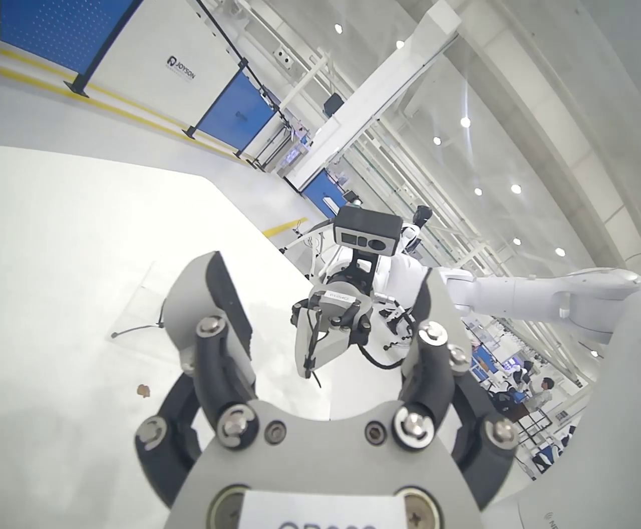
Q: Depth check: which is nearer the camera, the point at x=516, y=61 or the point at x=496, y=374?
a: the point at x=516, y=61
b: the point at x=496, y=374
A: a
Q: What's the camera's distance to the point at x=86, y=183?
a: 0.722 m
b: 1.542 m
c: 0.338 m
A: c
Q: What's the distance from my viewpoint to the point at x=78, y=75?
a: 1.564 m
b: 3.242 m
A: a
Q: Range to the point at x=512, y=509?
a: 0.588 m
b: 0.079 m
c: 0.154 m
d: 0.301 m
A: d
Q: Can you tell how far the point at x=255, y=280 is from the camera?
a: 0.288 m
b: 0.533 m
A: b
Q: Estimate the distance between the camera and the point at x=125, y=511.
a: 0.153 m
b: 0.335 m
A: a
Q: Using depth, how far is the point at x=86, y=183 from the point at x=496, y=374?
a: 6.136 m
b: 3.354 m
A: a
